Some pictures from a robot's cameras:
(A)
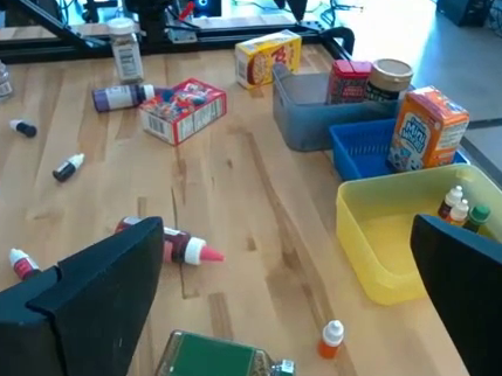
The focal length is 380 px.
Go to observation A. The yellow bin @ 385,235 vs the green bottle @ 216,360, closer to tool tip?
The green bottle.
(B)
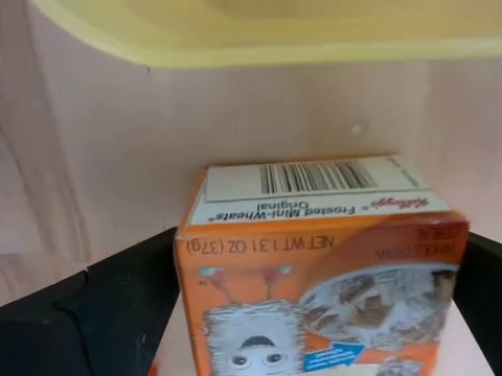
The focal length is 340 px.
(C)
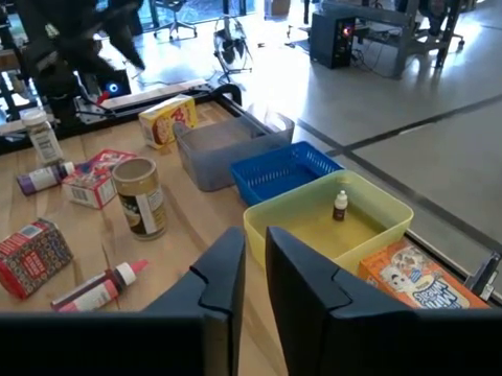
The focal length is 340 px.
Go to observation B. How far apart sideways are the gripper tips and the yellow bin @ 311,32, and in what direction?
0.3 cm left.
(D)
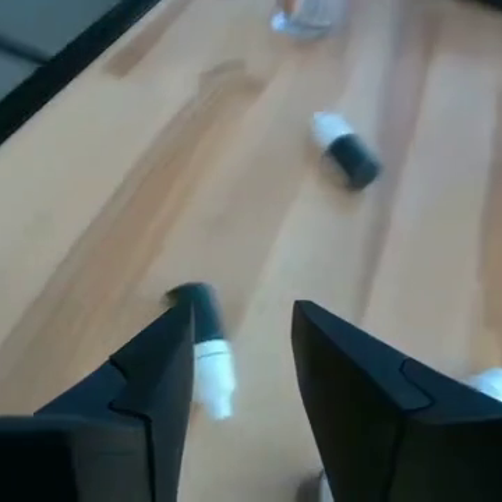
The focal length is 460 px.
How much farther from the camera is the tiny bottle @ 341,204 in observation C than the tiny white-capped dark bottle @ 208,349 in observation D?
32.9 cm.
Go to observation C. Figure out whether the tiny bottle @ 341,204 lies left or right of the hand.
Right.
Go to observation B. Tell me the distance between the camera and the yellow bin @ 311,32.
10.2 cm.
